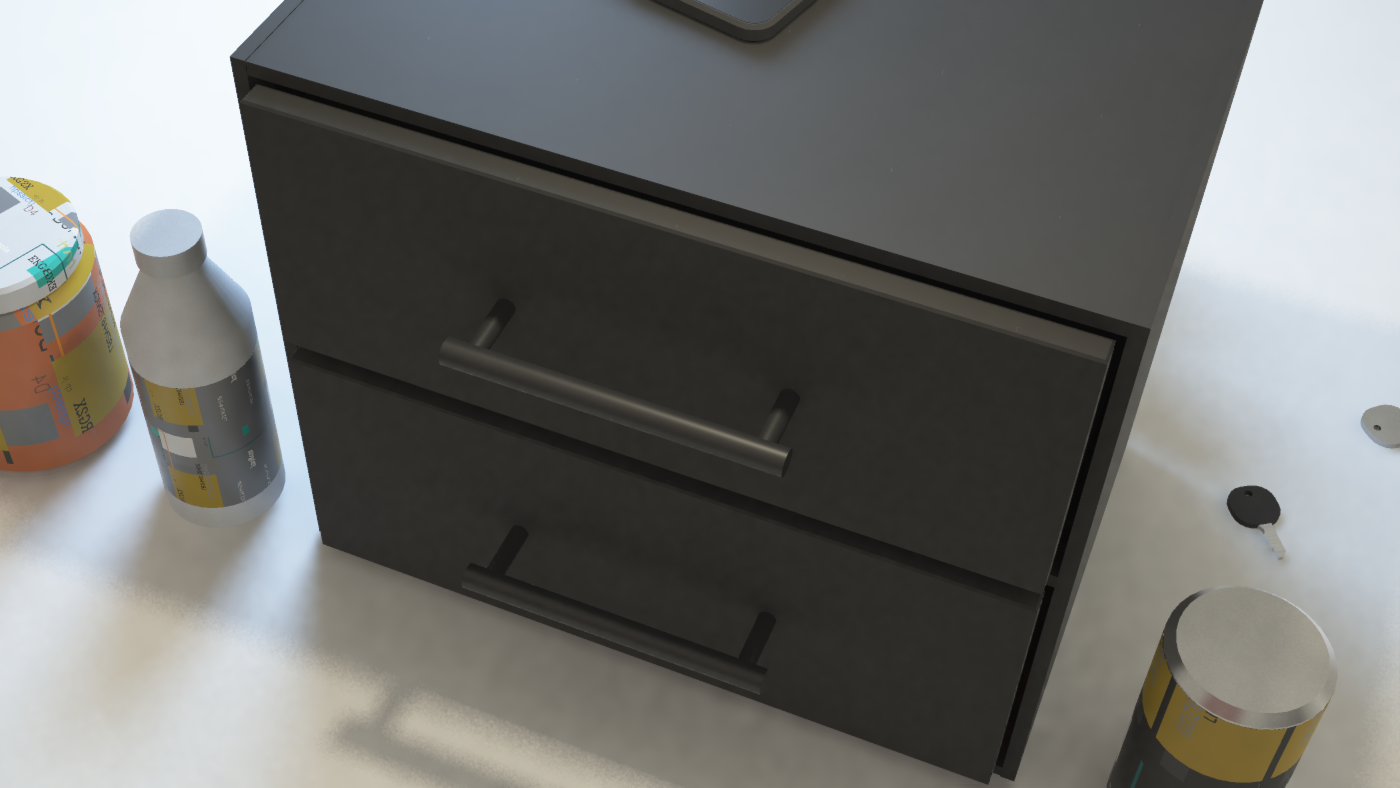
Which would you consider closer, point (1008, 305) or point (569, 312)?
point (569, 312)

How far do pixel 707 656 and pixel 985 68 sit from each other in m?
0.26

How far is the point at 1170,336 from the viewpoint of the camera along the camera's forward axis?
0.99 meters

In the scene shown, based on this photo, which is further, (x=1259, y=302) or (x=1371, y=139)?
(x=1371, y=139)

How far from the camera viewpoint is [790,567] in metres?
0.74

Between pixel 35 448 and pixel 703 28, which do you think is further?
pixel 35 448

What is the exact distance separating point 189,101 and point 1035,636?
59.4 cm

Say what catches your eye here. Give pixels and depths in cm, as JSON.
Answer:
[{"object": "key", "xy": [1257, 513], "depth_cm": 90.6}]

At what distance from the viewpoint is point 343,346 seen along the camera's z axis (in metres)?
0.75

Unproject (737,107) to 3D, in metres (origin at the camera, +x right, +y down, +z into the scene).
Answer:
(0.014, -0.104, 0.668)

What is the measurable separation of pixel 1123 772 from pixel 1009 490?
0.573 feet

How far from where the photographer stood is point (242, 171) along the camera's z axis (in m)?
1.06

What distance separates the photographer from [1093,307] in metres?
0.60

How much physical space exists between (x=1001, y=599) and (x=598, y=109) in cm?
23.8

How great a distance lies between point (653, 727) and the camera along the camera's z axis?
0.81 m

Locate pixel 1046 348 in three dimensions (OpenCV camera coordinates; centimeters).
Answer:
(11.3, -1.5, 60.5)

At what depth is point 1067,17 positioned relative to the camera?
0.71 meters

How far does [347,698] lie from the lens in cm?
82.0
